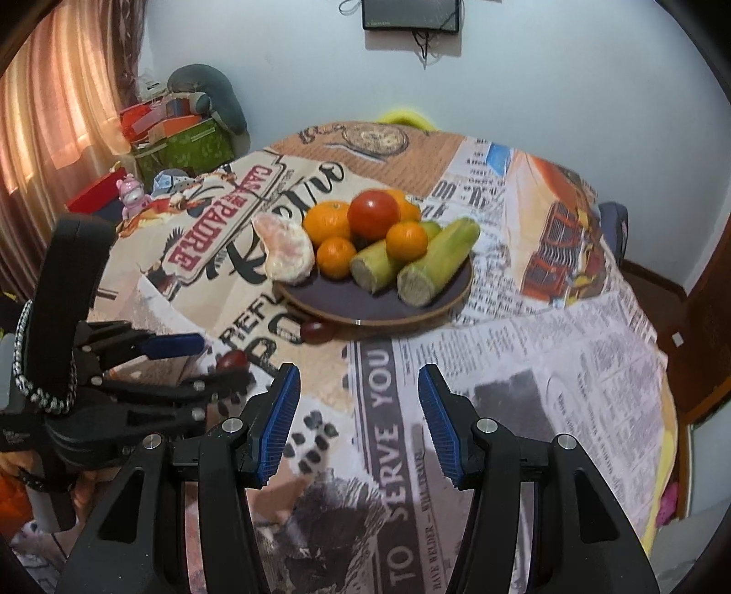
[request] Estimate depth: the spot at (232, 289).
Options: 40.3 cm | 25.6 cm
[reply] 25.6 cm
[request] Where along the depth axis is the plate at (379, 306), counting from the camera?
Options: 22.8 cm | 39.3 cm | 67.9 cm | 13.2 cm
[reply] 22.8 cm
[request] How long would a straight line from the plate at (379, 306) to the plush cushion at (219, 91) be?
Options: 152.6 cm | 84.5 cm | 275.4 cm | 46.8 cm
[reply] 152.6 cm
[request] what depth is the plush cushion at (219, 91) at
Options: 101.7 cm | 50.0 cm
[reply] 101.7 cm
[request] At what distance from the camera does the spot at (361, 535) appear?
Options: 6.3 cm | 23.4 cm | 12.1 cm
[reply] 12.1 cm
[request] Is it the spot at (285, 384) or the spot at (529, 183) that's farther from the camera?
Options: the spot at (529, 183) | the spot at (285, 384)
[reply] the spot at (529, 183)
